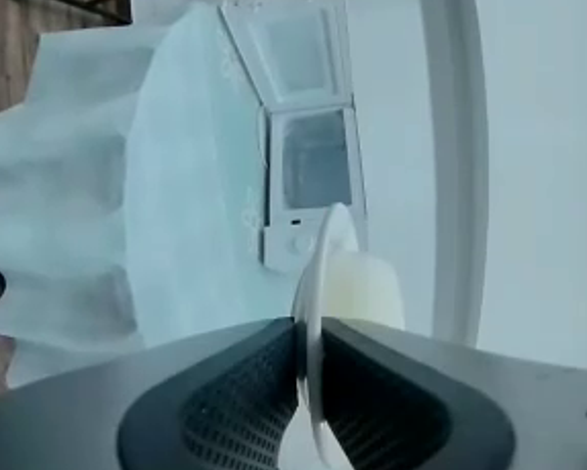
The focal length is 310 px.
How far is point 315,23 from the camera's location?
21.13 inches

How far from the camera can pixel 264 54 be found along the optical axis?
62.6 centimetres

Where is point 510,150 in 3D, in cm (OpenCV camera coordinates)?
(78.4, -27.7, 93.8)

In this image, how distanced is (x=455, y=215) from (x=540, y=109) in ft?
1.780

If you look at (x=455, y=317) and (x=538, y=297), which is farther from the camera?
(x=455, y=317)

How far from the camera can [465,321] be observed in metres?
1.381

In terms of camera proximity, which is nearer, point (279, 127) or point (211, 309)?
point (211, 309)

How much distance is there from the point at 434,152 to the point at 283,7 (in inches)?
34.16

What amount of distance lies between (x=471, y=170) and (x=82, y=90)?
4.214 ft

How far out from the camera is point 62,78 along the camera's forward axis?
39.9cm

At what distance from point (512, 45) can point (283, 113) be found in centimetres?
85.4

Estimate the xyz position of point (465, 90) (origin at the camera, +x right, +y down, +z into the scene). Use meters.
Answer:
(0.676, -0.541, 1.010)

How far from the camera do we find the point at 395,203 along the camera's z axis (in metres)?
1.225

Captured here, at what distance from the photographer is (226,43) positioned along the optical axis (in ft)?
1.837

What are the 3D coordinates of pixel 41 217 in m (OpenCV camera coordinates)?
(-0.279, -0.008, 0.294)

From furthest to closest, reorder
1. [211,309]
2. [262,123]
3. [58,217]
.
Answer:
[262,123], [211,309], [58,217]

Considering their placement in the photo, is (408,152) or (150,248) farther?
(408,152)

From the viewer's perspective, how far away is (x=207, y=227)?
48.4cm

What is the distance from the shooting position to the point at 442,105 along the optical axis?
104.8cm

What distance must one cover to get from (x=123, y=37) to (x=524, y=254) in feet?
4.691

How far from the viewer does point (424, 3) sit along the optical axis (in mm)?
904

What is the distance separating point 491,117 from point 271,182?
2.650 ft

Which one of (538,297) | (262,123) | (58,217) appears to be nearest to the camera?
(58,217)
